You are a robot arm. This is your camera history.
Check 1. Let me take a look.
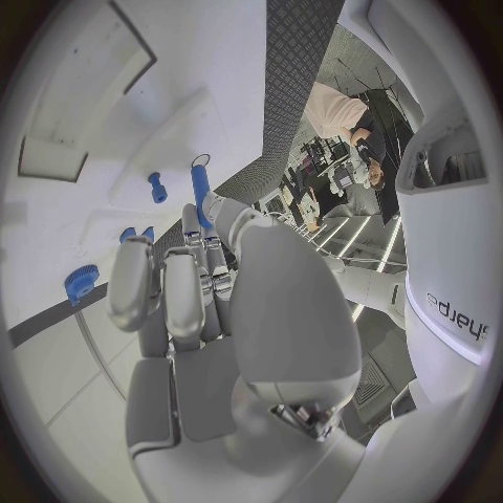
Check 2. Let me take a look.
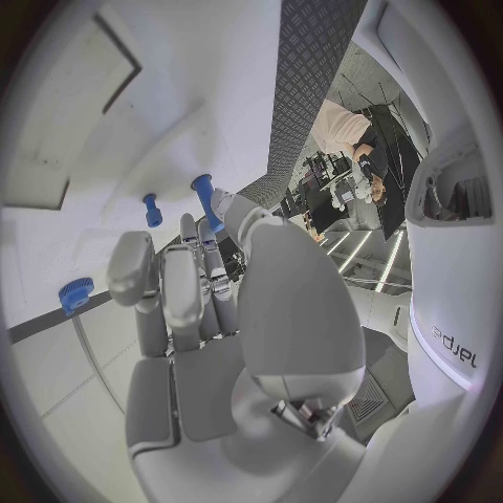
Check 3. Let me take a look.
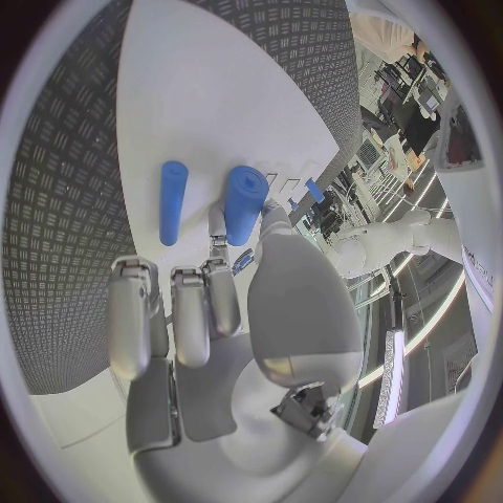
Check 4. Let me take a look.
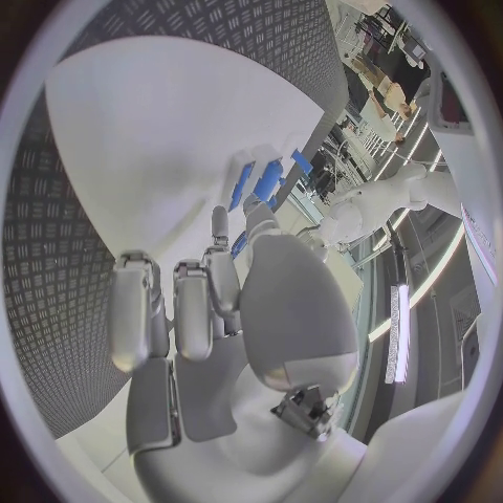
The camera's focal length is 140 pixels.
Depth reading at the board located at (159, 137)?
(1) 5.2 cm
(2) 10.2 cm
(1) 5.2 cm
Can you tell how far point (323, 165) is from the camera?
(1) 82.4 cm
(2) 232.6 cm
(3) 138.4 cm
(3) 138.4 cm
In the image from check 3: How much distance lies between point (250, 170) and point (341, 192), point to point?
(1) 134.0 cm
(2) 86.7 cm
(2) 86.7 cm
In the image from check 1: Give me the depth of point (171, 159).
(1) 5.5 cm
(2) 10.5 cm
(2) 10.5 cm
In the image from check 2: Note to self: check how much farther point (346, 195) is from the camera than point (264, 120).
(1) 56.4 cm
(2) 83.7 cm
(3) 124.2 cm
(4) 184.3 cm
(4) 184.3 cm
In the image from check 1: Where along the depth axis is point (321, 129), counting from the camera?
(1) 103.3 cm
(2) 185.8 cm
(1) 103.3 cm
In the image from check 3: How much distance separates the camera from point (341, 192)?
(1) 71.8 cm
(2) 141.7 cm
(1) 71.8 cm
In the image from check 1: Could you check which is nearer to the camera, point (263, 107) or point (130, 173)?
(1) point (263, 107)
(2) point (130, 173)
(2) point (130, 173)
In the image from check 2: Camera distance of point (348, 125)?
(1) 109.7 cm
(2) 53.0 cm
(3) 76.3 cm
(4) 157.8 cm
(3) 76.3 cm
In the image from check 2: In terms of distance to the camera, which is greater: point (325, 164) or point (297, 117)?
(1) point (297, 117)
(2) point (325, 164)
(2) point (325, 164)
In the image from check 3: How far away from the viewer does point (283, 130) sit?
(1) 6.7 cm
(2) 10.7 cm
(2) 10.7 cm
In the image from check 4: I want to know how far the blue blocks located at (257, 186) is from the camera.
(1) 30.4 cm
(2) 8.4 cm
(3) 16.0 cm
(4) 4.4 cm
(3) 16.0 cm
